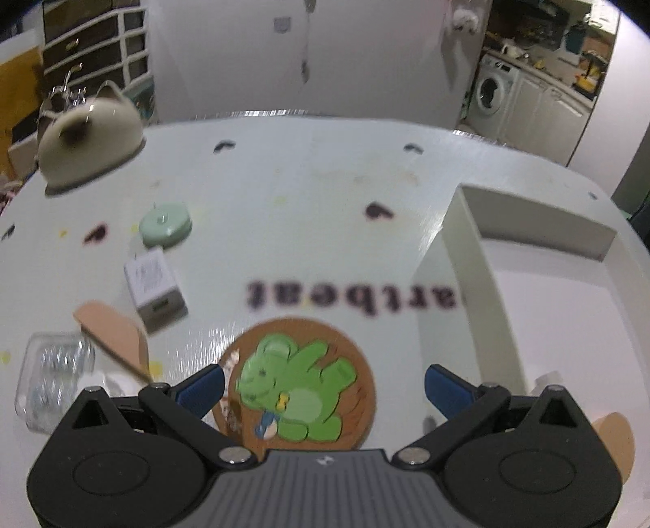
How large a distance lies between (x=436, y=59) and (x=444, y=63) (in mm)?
32

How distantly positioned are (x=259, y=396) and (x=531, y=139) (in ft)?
8.339

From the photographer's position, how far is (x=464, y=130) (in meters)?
2.397

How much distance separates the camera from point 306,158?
336 mm

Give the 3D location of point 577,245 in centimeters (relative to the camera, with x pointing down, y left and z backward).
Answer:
(-6.3, -31.4, -27.5)

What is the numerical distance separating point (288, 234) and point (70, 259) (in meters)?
0.229

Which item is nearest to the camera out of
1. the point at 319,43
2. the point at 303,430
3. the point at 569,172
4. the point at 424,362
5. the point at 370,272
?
the point at 303,430

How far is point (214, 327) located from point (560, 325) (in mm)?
295

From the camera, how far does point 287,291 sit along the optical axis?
221 millimetres

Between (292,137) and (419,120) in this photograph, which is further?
(419,120)

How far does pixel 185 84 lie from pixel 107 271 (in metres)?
0.981

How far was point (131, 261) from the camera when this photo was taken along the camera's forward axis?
0.198m

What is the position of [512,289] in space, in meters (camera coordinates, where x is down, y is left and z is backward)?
(-0.006, -0.170, -0.237)

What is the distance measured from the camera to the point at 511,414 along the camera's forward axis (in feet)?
0.262

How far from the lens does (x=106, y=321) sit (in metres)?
0.175

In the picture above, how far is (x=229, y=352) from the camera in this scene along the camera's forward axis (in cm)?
18.3

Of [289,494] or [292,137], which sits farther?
[292,137]

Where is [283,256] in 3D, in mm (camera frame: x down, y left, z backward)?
(-32, 33, -241)

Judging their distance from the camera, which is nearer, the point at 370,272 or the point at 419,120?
the point at 370,272

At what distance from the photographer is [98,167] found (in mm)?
301

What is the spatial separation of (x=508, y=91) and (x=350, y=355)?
2.815 m

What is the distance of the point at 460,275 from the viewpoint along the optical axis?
233mm

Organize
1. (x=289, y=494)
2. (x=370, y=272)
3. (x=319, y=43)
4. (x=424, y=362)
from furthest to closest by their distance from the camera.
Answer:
1. (x=319, y=43)
2. (x=370, y=272)
3. (x=424, y=362)
4. (x=289, y=494)
